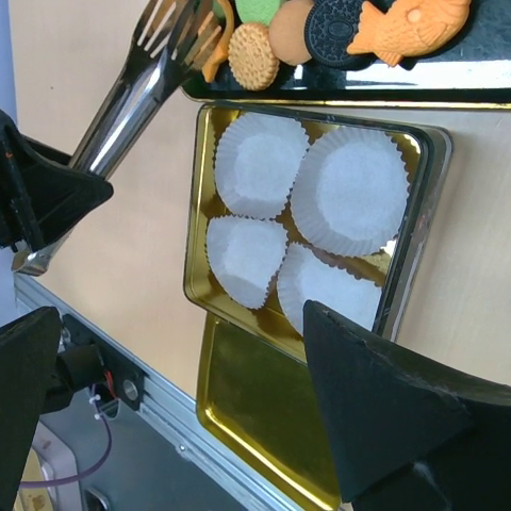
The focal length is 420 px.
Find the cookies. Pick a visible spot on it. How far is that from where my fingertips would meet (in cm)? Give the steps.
Where the fingertips would meet: at (179, 313), depth ≈ 14.9 cm
Cookies: at (253, 54), depth ≈ 31.2 cm
Forward = object depth - fingertip depth = 31.2 - 14.9 = 16.3 cm
Right of the fingertips ≈ 5.0 cm
Down from the fingertips ≈ -17.1 cm
Straight-line distance = sqrt(forward^2 + right^2 + down^2) = sqrt(16.3^2 + 5.0^2 + (-17.1)^2) = 24.1 cm
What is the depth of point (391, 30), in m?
0.240
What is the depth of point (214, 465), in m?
0.499
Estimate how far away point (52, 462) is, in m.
0.786
